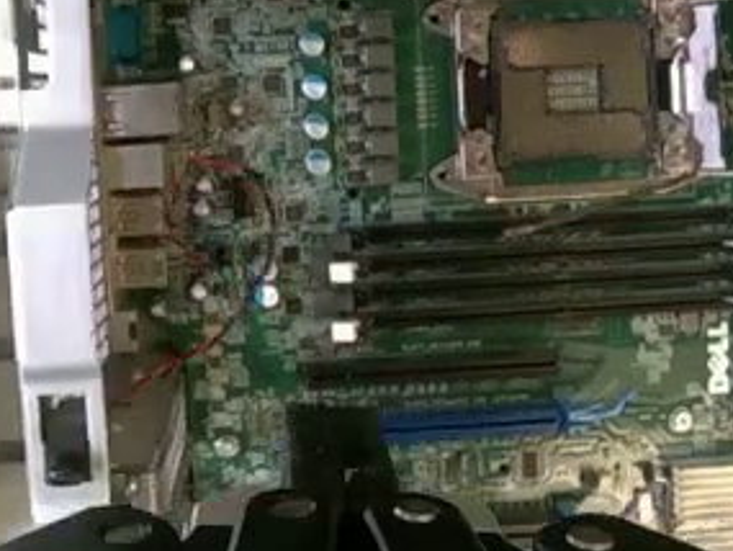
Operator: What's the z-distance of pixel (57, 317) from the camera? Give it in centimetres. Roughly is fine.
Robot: 21 centimeters.
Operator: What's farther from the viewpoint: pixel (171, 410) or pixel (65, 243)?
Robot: Pixel (171, 410).
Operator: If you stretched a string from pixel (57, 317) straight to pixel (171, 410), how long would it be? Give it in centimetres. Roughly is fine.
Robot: 12 centimeters.
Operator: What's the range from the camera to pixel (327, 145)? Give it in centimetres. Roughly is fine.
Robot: 36 centimeters.
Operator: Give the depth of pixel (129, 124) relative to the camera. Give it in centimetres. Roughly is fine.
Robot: 32 centimeters.
